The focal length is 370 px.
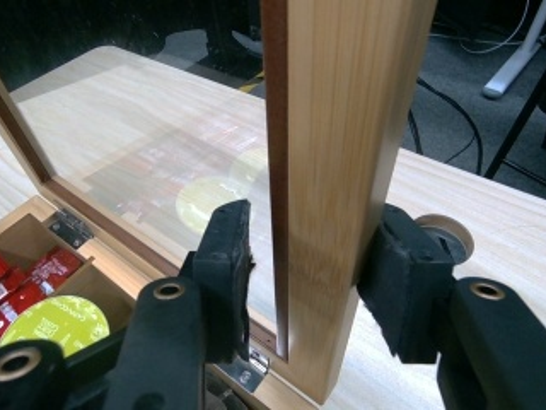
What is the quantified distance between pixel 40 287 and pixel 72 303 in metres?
0.04

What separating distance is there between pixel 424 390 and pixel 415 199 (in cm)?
15.7

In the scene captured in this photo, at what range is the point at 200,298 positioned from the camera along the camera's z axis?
6.8 cm

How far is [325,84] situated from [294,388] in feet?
0.47

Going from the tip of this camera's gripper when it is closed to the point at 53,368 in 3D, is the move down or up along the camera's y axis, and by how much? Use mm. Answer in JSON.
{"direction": "down", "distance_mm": 18}

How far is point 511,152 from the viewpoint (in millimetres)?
1255

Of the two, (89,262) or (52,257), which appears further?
(52,257)

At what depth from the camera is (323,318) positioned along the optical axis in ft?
0.33

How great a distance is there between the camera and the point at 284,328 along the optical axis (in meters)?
0.13

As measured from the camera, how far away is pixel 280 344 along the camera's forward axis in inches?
5.67

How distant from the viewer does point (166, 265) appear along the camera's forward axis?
0.20 meters

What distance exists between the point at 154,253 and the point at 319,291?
0.14 meters

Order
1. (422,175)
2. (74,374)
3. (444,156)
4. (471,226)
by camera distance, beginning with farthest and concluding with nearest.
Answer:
(444,156), (422,175), (471,226), (74,374)

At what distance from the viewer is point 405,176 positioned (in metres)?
0.34

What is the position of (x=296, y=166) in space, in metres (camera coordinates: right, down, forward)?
(0.005, -0.008, 0.073)

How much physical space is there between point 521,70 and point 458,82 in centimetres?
27.0

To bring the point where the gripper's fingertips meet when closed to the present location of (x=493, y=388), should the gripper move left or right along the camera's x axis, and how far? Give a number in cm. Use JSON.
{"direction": "right", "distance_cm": 2.2}

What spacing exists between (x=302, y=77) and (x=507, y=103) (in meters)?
1.66

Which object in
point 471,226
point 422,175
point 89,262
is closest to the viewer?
point 89,262

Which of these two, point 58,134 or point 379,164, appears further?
point 58,134

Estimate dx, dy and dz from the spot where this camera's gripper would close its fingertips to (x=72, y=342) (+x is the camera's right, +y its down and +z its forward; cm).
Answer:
(-10.9, 6.2, 7.2)

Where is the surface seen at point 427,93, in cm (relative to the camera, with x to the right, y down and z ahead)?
(62.6, -45.4, 150.0)

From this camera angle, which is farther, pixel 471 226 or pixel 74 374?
pixel 471 226

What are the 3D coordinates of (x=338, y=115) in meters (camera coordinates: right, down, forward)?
(0.011, -0.015, 0.062)

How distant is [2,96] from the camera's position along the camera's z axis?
199 millimetres

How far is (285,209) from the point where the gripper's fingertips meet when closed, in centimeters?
3.1

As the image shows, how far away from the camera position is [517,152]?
1.25 m
